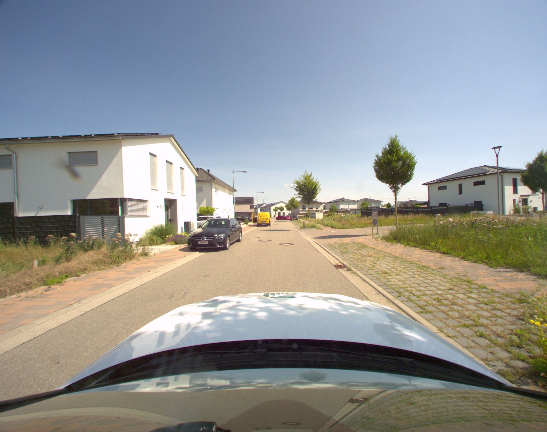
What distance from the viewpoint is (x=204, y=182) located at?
82.7 ft

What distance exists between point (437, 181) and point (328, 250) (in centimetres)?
3947

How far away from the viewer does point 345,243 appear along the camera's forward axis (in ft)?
32.4

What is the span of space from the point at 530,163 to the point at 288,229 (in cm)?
2173

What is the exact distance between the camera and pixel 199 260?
282 inches

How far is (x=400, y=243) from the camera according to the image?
8817mm

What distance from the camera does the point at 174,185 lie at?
15.7 metres

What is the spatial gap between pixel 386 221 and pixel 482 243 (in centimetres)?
1578

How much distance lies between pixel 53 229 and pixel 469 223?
54.8 ft

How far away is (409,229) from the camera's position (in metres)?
9.37

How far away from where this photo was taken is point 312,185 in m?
20.2

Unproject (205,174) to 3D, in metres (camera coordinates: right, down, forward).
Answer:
(-9.51, -5.32, 27.15)

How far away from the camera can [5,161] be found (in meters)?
10.9

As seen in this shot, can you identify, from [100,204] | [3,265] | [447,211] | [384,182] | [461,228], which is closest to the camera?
[3,265]

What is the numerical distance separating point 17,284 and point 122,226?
21.8 ft

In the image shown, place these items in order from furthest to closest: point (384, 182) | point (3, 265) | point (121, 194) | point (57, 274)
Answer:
point (384, 182), point (121, 194), point (3, 265), point (57, 274)

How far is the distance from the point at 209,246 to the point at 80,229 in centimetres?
516

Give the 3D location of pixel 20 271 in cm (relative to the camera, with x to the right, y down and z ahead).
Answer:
(-666, 146, 531)

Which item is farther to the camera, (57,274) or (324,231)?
(324,231)

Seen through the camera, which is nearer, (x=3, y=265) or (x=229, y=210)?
(x=3, y=265)

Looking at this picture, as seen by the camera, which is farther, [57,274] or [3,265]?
[3,265]

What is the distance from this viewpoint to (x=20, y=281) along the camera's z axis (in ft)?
15.3

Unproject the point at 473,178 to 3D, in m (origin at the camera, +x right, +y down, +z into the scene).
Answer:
(30.40, -5.51, 31.72)
